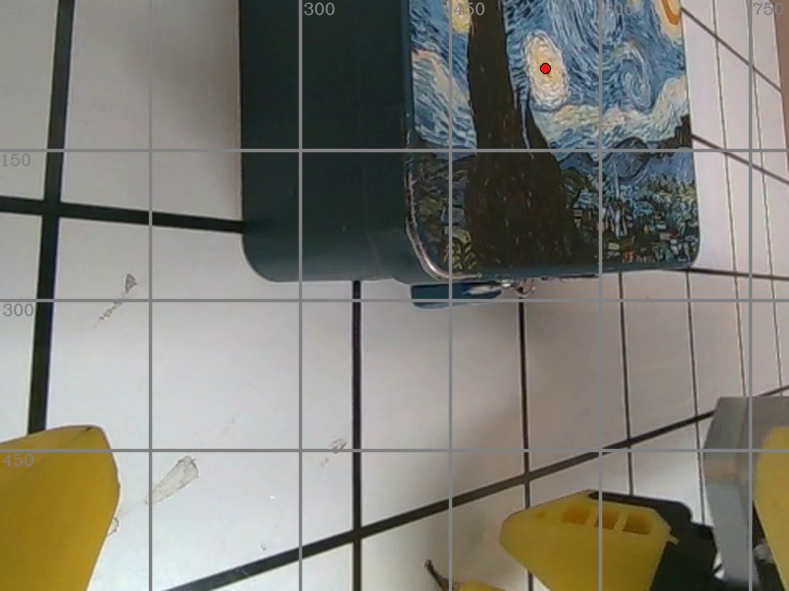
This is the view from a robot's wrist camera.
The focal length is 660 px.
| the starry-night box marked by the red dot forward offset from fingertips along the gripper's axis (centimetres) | 12.6 |
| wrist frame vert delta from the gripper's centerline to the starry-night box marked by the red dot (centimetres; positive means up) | 2.6 |
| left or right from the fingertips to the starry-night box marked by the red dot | right |
